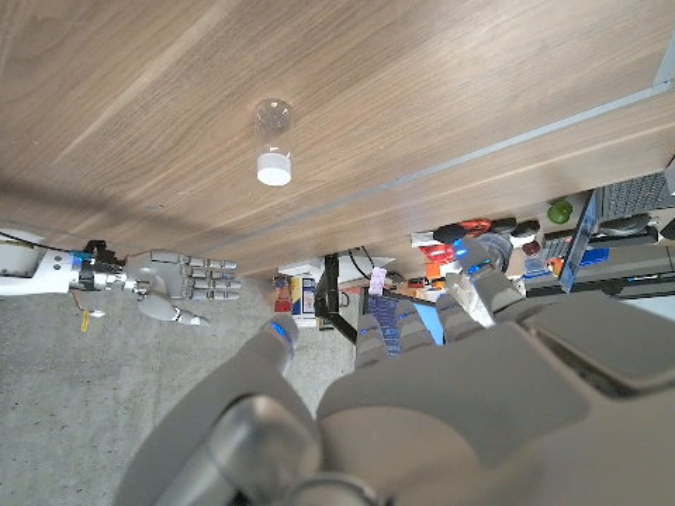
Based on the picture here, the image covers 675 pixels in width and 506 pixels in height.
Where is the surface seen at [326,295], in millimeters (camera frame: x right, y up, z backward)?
(-36, -146, -1133)

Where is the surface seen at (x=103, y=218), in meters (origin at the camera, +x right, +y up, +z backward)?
(-0.472, 0.062, -0.658)

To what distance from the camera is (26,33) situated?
0.293m

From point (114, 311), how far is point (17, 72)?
0.813 metres

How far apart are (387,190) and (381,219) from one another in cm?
14.1

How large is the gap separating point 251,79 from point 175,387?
3.420 ft

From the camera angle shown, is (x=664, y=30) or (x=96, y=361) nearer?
(x=664, y=30)

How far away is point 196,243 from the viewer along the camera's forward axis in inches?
32.08

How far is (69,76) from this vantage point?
1.100 ft

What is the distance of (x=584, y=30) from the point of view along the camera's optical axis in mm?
294

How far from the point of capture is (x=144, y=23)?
0.285 m

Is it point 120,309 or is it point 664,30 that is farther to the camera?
point 120,309

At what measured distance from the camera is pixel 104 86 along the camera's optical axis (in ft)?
1.140

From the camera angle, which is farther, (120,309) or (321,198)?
(120,309)

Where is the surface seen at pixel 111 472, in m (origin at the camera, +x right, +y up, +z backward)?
(-0.638, -0.575, -0.888)

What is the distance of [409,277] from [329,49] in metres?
1.355

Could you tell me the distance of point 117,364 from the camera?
95.5 centimetres

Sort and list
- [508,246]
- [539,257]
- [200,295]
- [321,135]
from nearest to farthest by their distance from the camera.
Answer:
[321,135], [200,295], [508,246], [539,257]

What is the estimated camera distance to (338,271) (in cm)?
101.8

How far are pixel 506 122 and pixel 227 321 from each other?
3.860ft

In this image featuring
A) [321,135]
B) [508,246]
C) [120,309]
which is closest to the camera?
[321,135]

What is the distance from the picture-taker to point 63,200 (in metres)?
0.580

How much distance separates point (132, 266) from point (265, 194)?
0.846 ft
